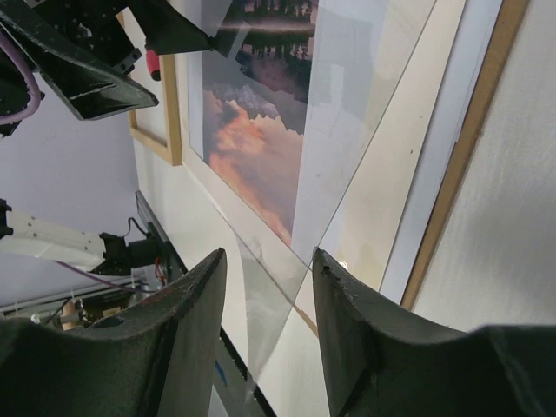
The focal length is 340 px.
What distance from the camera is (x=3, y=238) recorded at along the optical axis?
52.0 cm

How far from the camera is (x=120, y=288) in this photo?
3.621 ft

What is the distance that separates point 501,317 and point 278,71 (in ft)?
0.651

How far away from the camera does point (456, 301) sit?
0.149 meters

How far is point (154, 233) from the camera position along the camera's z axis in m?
0.813

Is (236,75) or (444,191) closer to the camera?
(444,191)

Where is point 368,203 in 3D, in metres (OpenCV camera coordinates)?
(0.050, -0.004, 0.186)

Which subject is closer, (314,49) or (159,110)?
(314,49)

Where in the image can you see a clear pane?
(365, 130)

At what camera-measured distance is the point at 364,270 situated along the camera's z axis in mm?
198

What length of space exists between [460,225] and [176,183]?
48.6cm

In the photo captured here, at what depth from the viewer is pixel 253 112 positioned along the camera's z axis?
284 millimetres

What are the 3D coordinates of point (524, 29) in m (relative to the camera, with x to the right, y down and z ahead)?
(0.081, -0.060, 0.111)

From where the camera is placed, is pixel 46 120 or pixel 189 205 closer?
pixel 189 205

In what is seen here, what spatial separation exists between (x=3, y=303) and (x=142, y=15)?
1007 millimetres

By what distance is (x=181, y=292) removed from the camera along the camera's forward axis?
9.6 cm

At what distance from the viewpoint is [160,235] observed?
2.541 ft

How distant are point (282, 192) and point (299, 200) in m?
0.024
